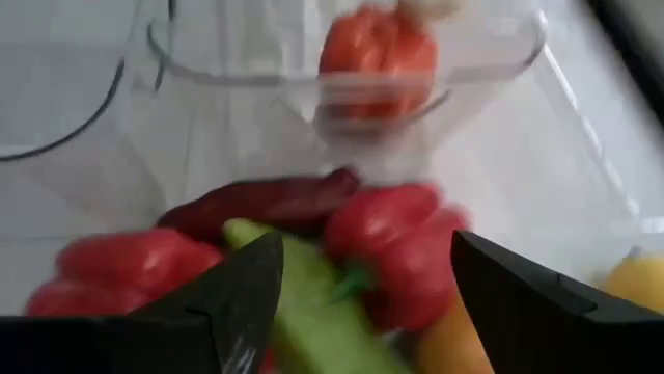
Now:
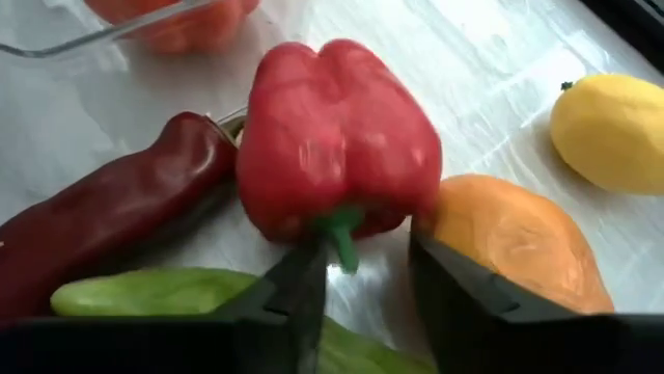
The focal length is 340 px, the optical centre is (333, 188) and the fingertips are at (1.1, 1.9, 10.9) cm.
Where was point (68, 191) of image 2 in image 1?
[267, 183]
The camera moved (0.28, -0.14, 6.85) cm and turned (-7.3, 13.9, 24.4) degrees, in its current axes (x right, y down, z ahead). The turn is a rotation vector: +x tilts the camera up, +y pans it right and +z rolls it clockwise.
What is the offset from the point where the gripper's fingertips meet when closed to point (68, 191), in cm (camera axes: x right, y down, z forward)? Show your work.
In image 1: (267, 183)
Lens distortion: small
Corrected for the turn = (267, 183) rotated by (7.3, -13.9, -24.4) degrees = (172, 187)
Parallax in x = 172 − 68 = 104 px
Pixels from centre = 172 − 333 = -161 px
Depth = (focal length × move right − pixels from centre × move ahead) ÷ parallax = (340 × 0.28 − (-161) × 6.85) ÷ 104 = (95.2 − (-1102.85)) ÷ 104 = 1198.05 ÷ 104 = 11.5 cm
Right of the camera = (x − centre x) × depth ÷ focal length = (68 − 333) × 11.5 ÷ 340 = -9.0 cm
Down from the camera = (y − centre y) × depth ÷ focal length = (191 − 188) × 11.5 ÷ 340 = 0.1 cm
Offset = (right, down, depth) − fingertips = (-9.0, 0.1, 11.5) − (1.1, 1.9, 10.9) = (-10.1, -1.8, 0.6) cm
Between the fingers? no
